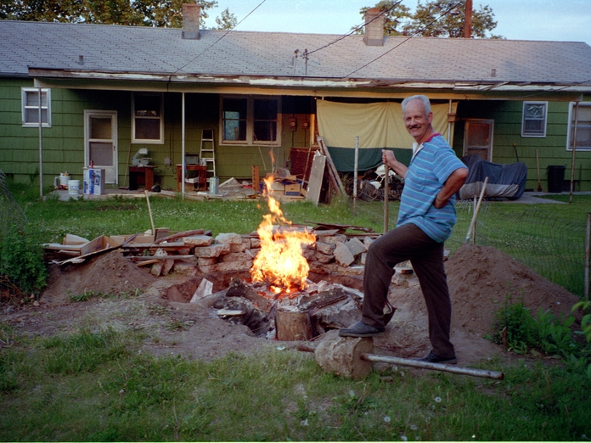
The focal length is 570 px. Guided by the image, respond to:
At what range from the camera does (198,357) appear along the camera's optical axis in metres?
4.62

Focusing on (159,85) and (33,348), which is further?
(159,85)

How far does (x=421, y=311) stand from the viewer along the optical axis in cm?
599

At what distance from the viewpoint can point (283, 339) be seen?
579cm

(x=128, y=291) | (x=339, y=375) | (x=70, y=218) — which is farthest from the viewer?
(x=70, y=218)

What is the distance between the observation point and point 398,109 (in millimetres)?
15815

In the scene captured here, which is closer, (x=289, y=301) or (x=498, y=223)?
(x=289, y=301)

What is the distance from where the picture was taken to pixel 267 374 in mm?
4253

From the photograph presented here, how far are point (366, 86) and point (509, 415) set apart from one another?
11877mm

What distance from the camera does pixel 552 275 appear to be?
671 centimetres

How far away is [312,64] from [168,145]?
16.9 ft

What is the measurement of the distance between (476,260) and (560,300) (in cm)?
90

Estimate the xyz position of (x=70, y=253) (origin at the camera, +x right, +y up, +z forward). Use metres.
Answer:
(-2.78, -0.39, 7.01)

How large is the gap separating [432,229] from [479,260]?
2.21 m

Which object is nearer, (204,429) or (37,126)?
(204,429)

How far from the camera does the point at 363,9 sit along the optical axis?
30502 mm

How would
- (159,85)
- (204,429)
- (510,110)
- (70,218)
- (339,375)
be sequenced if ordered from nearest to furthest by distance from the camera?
1. (204,429)
2. (339,375)
3. (70,218)
4. (159,85)
5. (510,110)

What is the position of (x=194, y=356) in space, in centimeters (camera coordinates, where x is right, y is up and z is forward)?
(-82, -110, 464)

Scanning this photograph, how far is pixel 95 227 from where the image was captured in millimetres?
9911

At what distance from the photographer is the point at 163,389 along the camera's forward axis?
3.97 metres

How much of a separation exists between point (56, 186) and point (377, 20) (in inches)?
466

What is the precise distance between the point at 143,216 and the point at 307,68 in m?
8.50

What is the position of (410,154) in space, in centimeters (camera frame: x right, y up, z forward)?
(319, 185, 1598)
